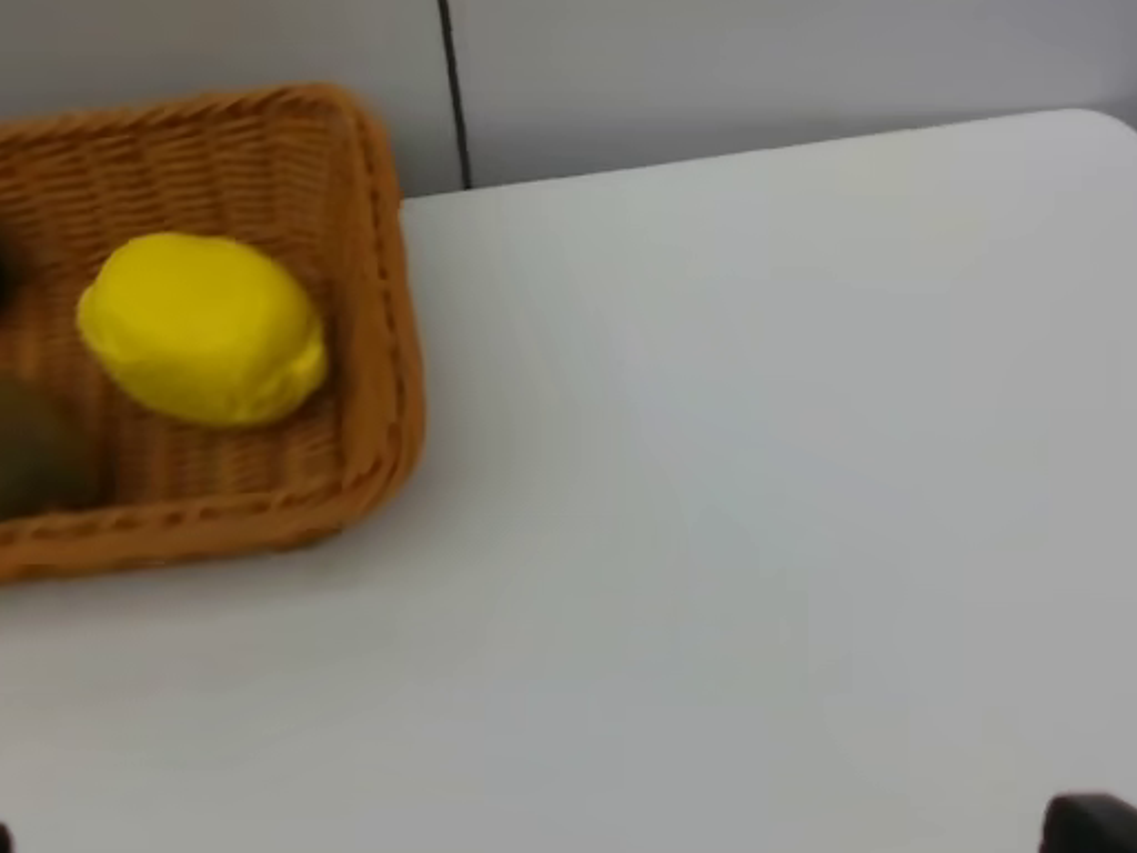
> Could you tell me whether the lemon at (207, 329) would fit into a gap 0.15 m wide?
yep
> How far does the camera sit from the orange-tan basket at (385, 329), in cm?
Somewhere near 44.4 cm.
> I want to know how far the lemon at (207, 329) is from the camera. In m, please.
0.441 m.
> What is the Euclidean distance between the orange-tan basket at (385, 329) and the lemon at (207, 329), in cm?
5.8 cm or so.
